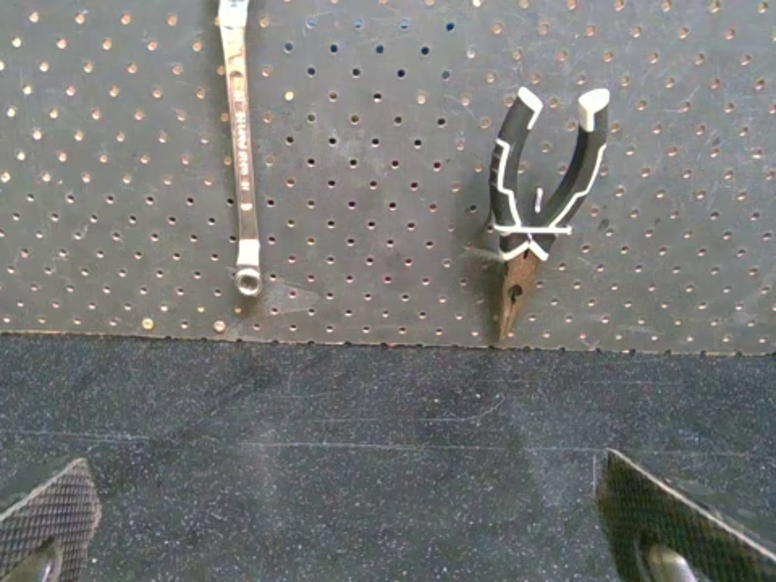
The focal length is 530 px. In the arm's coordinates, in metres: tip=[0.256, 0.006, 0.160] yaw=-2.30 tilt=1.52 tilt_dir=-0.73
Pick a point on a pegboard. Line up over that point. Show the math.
Pegboard: pixel (734, 162)
Where the gripper would land: below the picture
Error right in the picture ~ 0.227 m
Error up in the picture ~ 0.265 m
Picture right, in the arm's axes = (cos(yaw), sin(yaw)) = (cos(-2.30), sin(-2.30)) = (-0.666, -0.746)
Picture up, in the arm's axes = (-sin(yaw), cos(yaw)) = (0.746, -0.666)
Move = error right * picture right + error up * picture up = 0.227 * (-0.666, -0.746) + 0.265 * (0.746, -0.666) = (0.047, -0.346) m
Goal = tip + move = (0.256, 0.006) + (0.047, -0.346) = (0.303, -0.340) m
Length of the move = sqrt(0.047**2 + (-0.346)**2) = 0.349 m
Lined up to begin with (within 0.02 m)? 0.349 >= 0.02, so no
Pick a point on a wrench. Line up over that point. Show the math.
Wrench: pixel (240, 146)
Where the gripper would land: below the picture
Error right in the picture ~ -0.072 m
Error up in the picture ~ 0.239 m
Picture right, in the arm's axes = (cos(yaw), sin(yaw)) = (cos(-2.30), sin(-2.30)) = (-0.666, -0.746)
Picture up, in the arm's axes = (-sin(yaw), cos(yaw)) = (0.746, -0.666)
Move = error right * picture right + error up * picture up = -0.072 * (-0.666, -0.746) + 0.239 * (0.746, -0.666) = (0.226, -0.105) m
Goal = tip + move = (0.256, 0.006) + (0.226, -0.105) = (0.482, -0.099) m
Length of the move = sqrt(0.226**2 + (-0.105)**2) = 0.249 m
Lined up to begin with (within 0.02 m)? 0.249 >= 0.02, so no
